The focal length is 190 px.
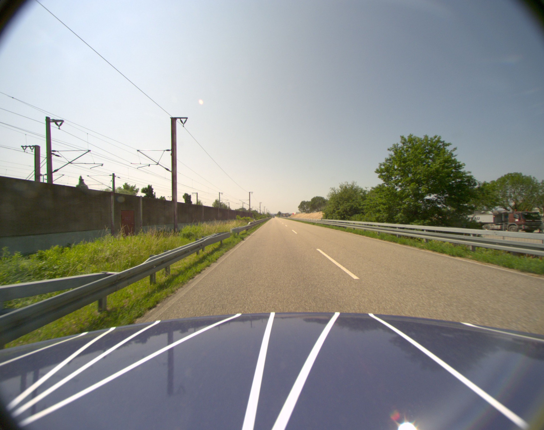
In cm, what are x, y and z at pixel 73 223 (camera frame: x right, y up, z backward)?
(-980, -31, -940)

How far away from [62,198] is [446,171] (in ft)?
68.4

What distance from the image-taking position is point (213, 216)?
30.8m

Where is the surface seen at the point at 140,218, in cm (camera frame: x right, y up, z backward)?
(-972, -9, -1400)

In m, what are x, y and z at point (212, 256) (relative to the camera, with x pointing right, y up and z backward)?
(-2.59, -1.67, -8.19)

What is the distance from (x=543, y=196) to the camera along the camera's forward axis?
4072 cm

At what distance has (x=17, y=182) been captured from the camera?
7.36 meters

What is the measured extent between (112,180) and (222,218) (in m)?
17.3

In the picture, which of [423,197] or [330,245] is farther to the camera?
[423,197]

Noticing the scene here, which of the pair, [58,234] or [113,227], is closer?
[58,234]

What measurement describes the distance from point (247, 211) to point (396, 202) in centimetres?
5744

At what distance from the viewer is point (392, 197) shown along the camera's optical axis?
47.1 feet

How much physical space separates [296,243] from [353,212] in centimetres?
1850

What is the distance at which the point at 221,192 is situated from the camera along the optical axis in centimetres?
7895

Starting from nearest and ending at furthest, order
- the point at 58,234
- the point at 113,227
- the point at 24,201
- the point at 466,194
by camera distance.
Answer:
the point at 24,201
the point at 58,234
the point at 113,227
the point at 466,194

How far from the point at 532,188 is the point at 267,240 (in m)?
57.3

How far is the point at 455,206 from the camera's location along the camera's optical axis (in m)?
13.1

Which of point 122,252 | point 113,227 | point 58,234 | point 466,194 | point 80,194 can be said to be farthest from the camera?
point 466,194

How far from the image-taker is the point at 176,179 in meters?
19.2

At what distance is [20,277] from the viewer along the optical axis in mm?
4777

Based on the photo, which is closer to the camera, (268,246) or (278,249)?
(278,249)

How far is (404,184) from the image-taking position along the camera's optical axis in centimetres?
1685

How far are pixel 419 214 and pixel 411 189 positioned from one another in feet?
9.33
